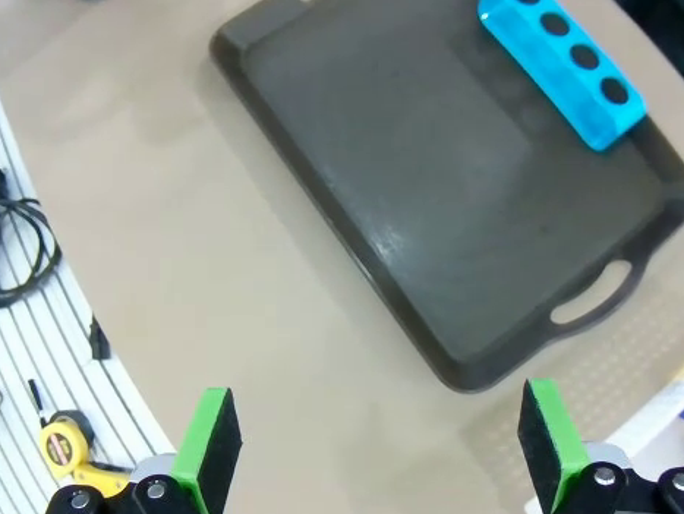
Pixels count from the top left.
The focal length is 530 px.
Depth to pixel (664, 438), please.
Roughly 39 centimetres from the viewpoint.
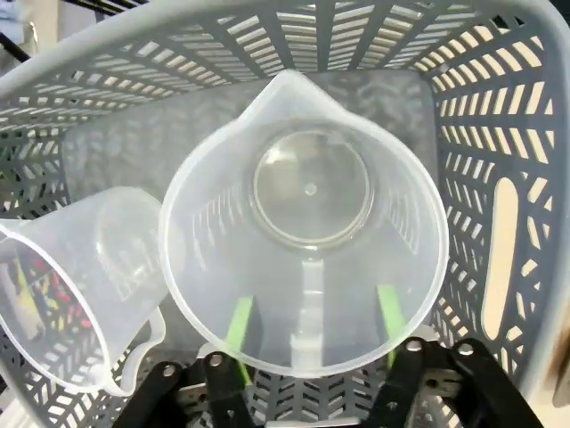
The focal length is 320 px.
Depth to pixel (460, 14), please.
Roughly 8 centimetres from the viewpoint.
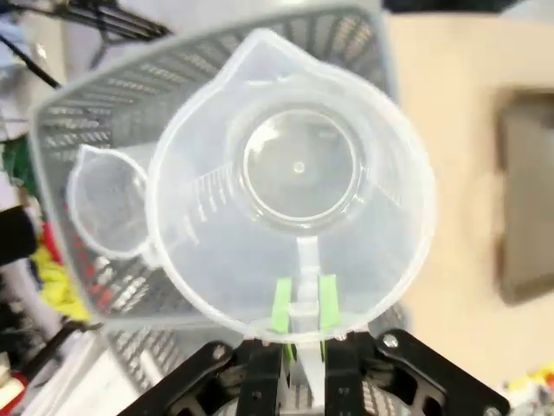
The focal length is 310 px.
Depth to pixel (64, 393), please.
Roughly 116 centimetres from the viewpoint.
